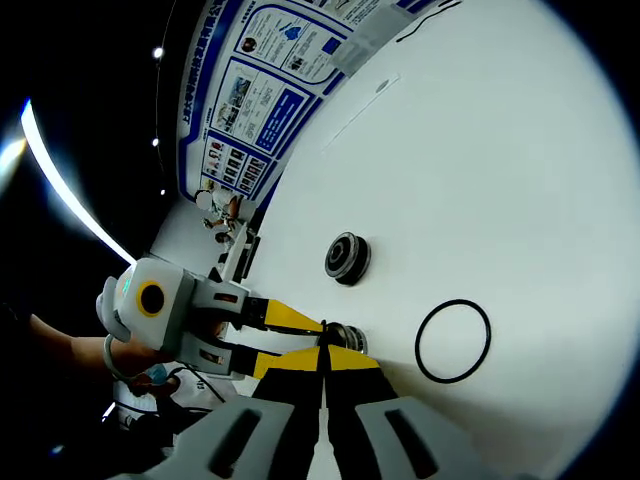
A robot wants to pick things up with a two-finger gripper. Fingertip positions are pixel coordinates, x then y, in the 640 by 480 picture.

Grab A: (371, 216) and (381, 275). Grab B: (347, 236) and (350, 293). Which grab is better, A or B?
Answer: B

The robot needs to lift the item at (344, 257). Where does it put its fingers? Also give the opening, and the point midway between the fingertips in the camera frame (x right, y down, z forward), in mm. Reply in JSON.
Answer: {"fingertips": [[335, 294], [366, 227]], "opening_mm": 66, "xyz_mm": [24, 12, 184]}

